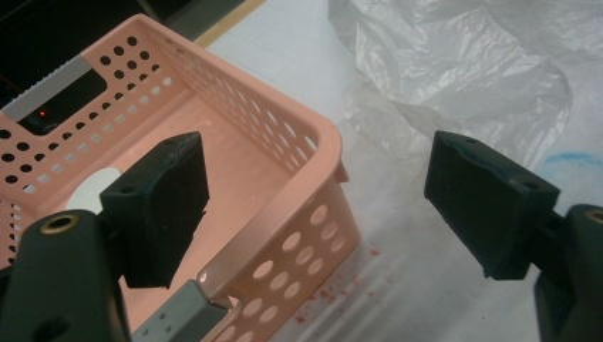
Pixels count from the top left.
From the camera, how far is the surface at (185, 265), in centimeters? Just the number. 19.9
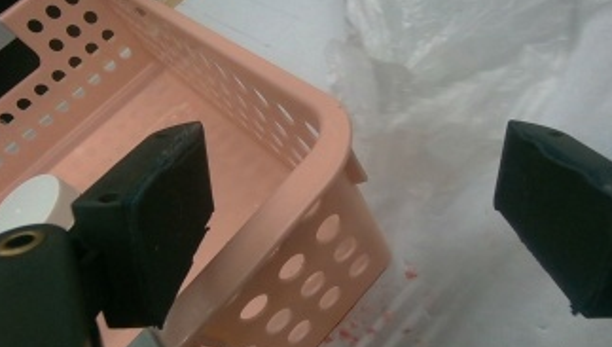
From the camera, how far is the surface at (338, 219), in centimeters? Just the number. 11.7
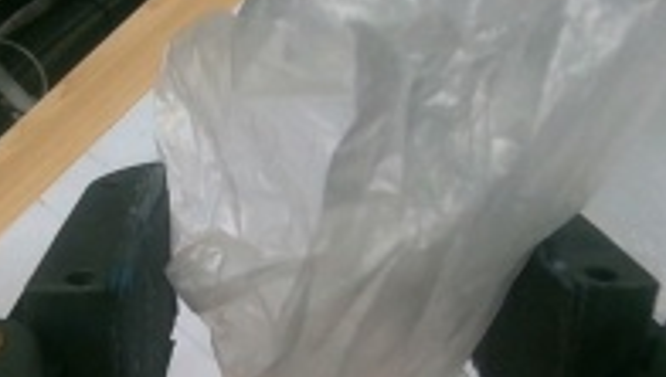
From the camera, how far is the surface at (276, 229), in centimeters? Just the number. 8.4
